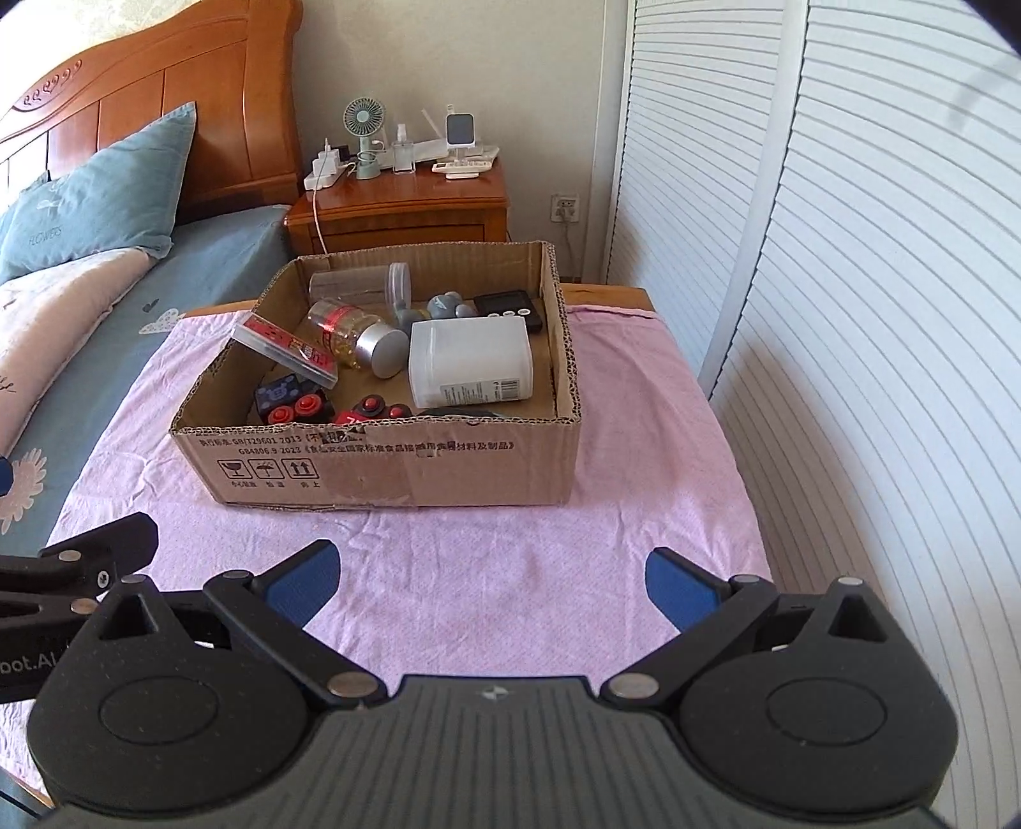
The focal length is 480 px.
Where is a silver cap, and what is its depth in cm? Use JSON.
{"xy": [381, 346], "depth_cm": 34.1}
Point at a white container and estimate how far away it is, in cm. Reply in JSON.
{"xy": [480, 358], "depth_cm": 31.7}
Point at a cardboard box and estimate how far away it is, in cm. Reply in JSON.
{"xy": [519, 458], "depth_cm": 26.4}
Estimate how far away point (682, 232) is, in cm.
82.8
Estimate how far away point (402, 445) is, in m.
0.255
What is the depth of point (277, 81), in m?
0.791
